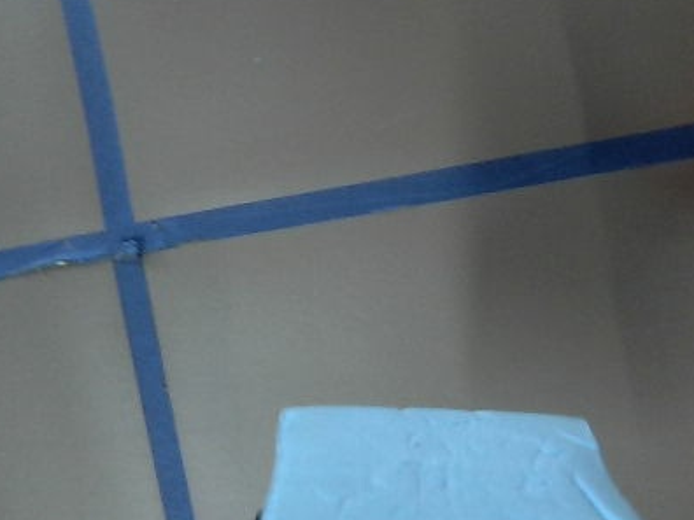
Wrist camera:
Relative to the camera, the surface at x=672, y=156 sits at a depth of 24 centimeters.
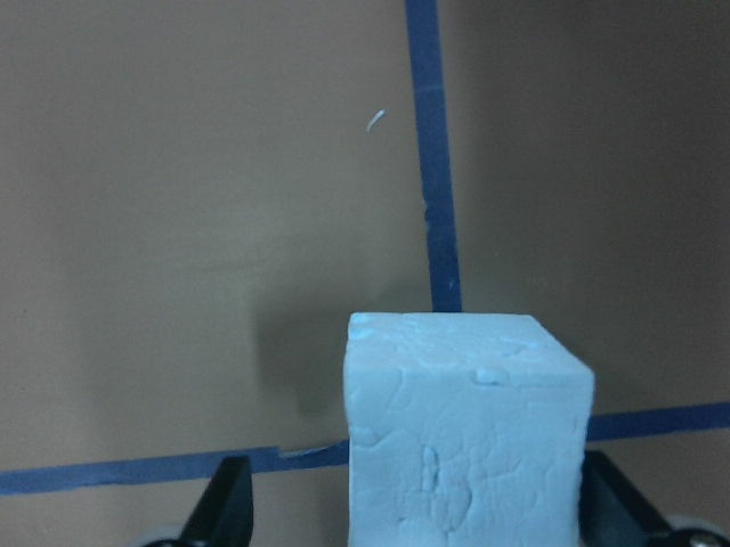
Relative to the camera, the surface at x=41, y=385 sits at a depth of 19 centimeters.
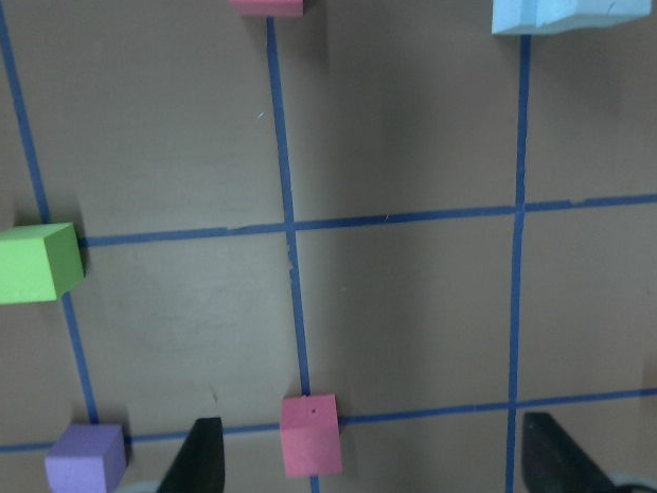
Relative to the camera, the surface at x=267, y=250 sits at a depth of 51 centimeters.
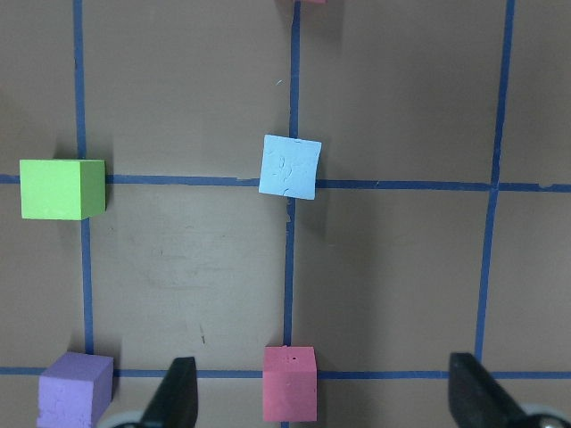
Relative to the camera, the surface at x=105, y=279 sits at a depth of 50 centimeters.
